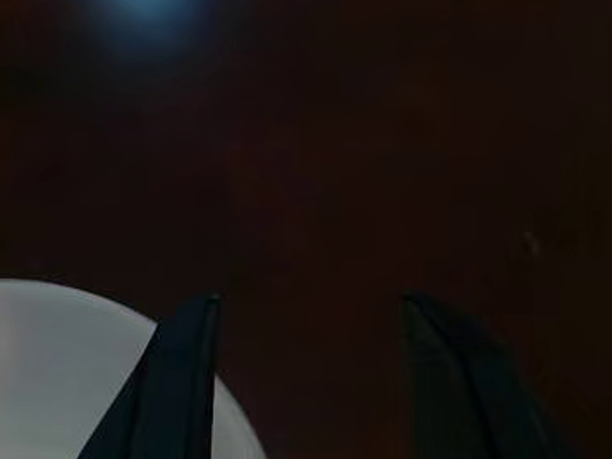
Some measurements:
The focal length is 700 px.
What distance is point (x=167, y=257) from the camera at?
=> roughly 22.3 cm
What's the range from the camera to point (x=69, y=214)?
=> roughly 22.9 cm
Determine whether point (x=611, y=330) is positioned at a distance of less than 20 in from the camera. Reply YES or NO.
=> YES
